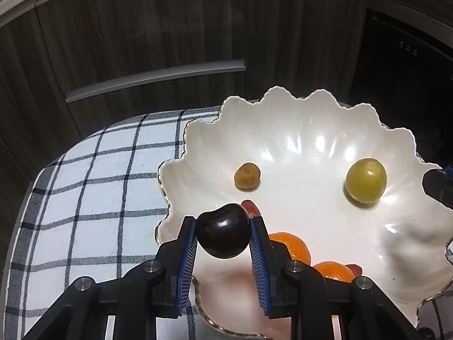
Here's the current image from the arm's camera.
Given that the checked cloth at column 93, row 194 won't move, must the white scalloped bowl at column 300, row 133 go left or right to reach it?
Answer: left
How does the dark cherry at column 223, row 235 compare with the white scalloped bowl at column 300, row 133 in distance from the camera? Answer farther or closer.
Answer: closer
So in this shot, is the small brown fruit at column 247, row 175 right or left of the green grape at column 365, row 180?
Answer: left
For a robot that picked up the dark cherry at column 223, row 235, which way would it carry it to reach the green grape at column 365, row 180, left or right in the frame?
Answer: right
